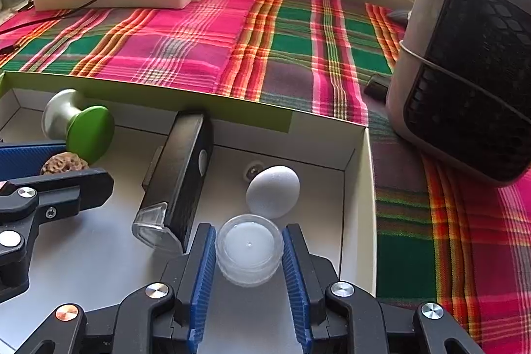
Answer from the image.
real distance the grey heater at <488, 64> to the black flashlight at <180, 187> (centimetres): 16.2
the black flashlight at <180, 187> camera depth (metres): 0.118
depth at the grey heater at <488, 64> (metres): 0.112
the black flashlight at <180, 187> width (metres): 0.025
